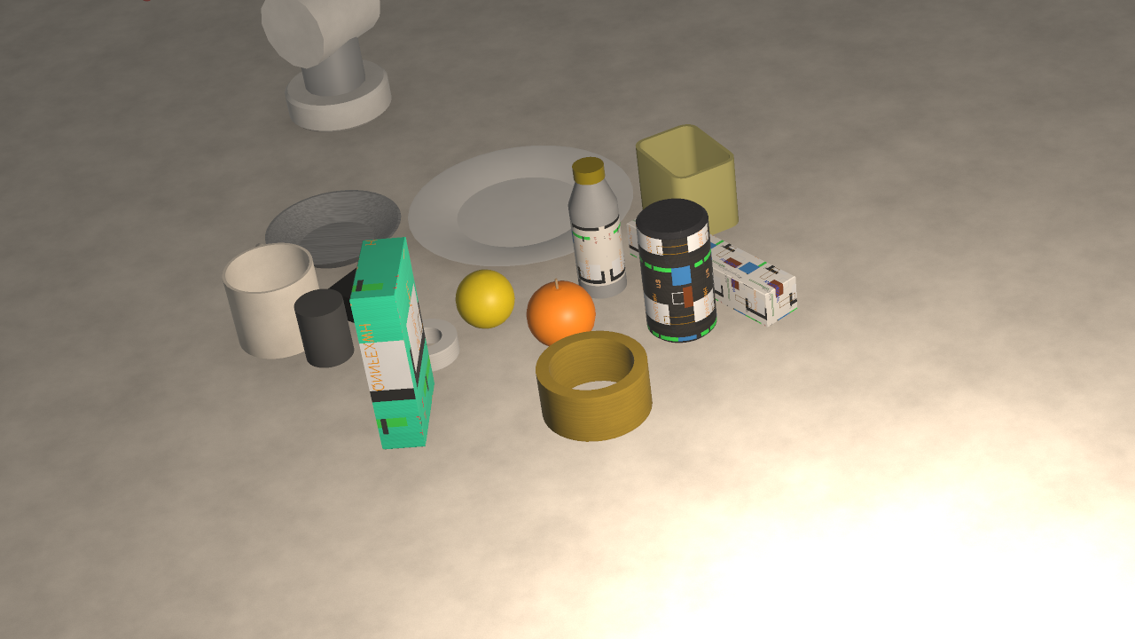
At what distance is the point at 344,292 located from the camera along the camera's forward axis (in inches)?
71.87

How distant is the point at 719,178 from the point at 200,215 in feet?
1.90

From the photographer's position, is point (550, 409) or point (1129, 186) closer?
point (550, 409)

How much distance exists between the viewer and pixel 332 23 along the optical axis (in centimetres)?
208.8

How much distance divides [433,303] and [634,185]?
27.6cm

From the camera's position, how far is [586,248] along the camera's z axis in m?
1.79

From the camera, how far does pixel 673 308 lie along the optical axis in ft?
5.63

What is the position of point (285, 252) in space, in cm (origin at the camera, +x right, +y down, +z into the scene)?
(-27.5, -6.5, 182.8)

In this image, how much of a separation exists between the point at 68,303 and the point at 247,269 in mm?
224

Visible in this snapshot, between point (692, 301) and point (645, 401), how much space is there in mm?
120

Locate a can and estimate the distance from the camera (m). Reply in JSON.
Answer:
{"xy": [677, 270], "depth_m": 1.692}

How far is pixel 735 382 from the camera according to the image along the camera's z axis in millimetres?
1685

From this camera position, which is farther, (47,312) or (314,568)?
(47,312)

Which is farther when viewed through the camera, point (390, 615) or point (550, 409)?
point (550, 409)

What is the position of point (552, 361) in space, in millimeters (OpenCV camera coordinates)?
(-13, 38, 1669)

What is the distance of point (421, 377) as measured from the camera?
1.67m

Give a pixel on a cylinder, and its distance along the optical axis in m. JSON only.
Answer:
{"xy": [324, 327], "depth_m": 1.751}

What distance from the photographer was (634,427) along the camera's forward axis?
5.398 ft

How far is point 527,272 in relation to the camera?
1871 millimetres
